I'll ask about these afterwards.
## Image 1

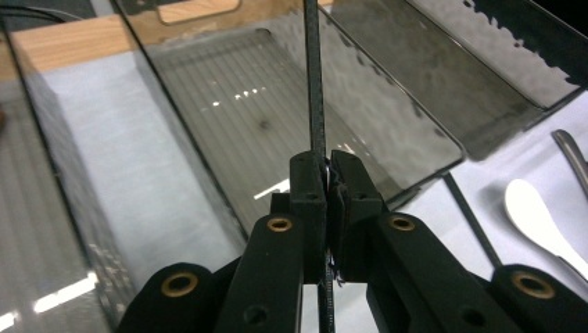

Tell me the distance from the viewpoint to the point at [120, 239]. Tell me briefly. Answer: 21 centimetres or so.
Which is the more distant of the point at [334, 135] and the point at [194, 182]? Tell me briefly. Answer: Probably the point at [334, 135].
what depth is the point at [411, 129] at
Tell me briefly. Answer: I'd estimate 23 centimetres.
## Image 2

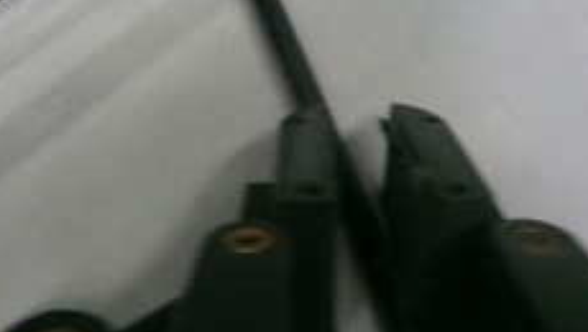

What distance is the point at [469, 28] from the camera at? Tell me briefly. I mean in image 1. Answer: Approximately 39 centimetres.
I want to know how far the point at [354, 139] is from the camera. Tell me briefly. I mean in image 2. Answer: Depth: 11 centimetres.
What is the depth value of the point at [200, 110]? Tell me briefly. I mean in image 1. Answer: Somewhere near 28 centimetres.
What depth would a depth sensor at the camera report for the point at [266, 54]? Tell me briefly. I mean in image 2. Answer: 12 centimetres, roughly.
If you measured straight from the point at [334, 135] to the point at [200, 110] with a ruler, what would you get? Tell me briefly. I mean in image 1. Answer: 13 centimetres or so.
